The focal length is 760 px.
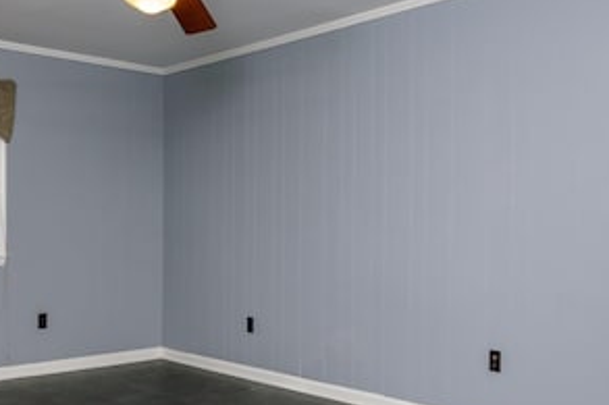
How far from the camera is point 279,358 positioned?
5.48 meters

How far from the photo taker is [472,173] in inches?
170

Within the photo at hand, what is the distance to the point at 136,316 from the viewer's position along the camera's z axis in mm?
6387

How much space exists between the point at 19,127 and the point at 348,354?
3.01 m

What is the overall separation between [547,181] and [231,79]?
2847 millimetres

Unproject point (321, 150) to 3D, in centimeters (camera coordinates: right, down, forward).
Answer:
(11, -35, 525)

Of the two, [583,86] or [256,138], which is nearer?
[583,86]

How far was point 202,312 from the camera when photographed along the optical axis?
6.17 metres

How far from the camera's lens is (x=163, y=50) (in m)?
5.95

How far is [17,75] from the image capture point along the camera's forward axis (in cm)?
577

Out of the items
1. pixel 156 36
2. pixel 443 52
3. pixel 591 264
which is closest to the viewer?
pixel 591 264

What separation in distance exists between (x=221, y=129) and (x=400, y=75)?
185cm

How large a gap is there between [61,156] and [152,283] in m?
1.33

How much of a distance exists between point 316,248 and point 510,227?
1.53 metres

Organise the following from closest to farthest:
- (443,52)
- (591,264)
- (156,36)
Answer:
(591,264) < (443,52) < (156,36)

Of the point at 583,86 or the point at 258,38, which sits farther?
the point at 258,38

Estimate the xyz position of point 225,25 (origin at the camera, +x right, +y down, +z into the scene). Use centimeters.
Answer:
(-53, -118, 517)

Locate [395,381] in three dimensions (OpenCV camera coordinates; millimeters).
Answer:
(564, 1107, 4673)

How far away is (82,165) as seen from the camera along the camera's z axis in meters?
6.11

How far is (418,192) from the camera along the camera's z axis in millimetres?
4606

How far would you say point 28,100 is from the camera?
229 inches

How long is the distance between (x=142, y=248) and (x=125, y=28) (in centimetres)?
200

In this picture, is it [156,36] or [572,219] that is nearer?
[572,219]
